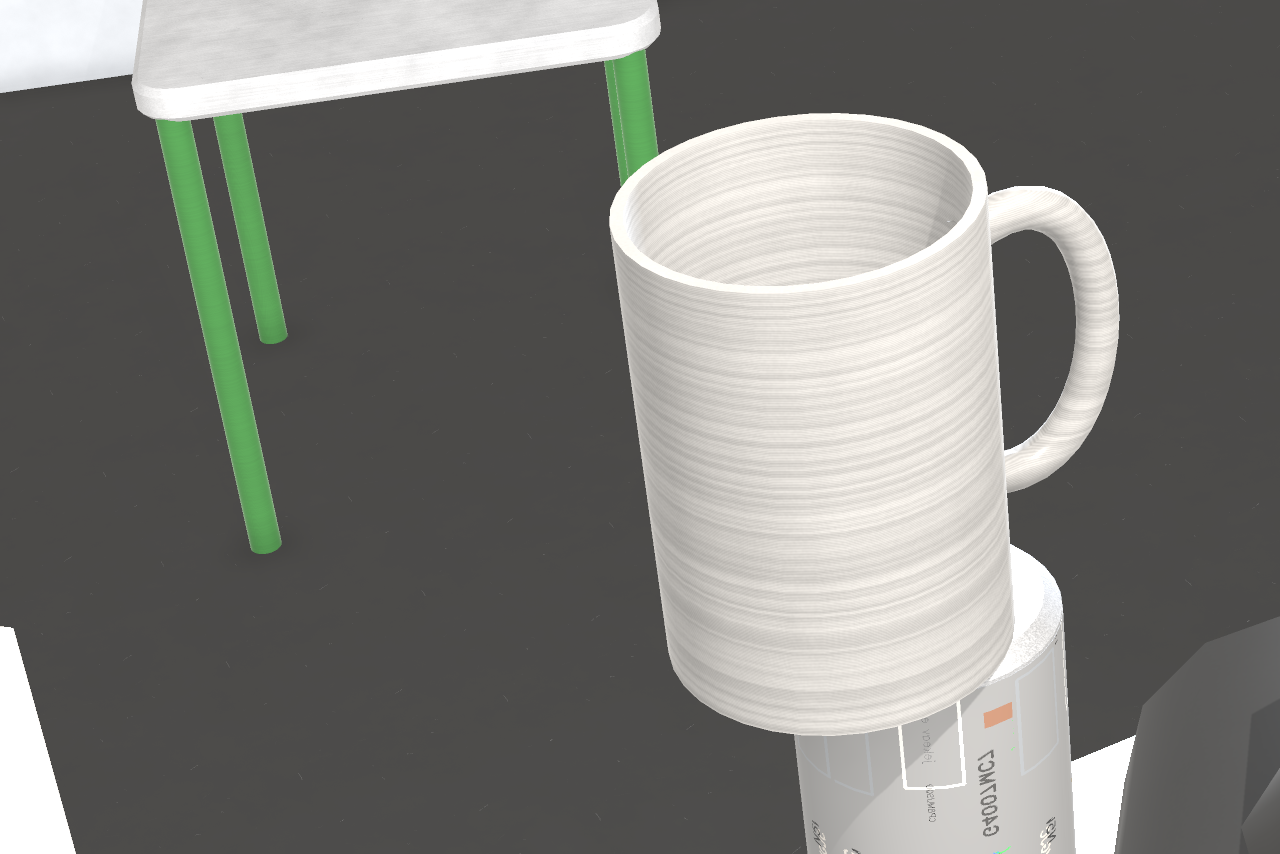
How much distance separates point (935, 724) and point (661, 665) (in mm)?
1819

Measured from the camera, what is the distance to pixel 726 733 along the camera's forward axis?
2419 millimetres

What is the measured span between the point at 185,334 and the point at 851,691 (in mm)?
2471

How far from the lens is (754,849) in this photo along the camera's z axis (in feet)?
7.529

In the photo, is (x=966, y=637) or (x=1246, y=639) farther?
(x=966, y=637)

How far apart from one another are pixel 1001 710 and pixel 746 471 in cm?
9.9

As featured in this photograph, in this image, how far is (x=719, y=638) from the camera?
2.203ft

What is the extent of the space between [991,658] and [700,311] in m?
0.117

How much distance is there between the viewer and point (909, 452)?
639 mm

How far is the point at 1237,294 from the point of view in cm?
290.4

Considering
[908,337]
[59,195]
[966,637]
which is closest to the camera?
[908,337]

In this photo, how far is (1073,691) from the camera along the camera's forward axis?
241.3 cm

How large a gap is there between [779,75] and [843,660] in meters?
2.807

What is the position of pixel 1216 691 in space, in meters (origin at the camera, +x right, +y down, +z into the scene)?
(0.101, 0.046, 0.531)

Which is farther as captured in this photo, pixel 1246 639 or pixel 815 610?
pixel 815 610

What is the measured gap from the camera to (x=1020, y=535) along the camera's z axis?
8.548 ft

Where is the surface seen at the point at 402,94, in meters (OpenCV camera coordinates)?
(-0.274, -0.383, 3.505)

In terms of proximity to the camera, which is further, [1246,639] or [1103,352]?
[1103,352]

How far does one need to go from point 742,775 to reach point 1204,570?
44.8cm

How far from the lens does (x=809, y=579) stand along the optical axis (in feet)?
2.137

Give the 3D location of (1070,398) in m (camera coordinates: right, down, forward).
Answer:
(0.100, -0.007, 0.703)

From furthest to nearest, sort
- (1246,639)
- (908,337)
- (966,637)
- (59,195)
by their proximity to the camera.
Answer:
1. (59,195)
2. (966,637)
3. (908,337)
4. (1246,639)

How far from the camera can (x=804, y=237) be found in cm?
69.5
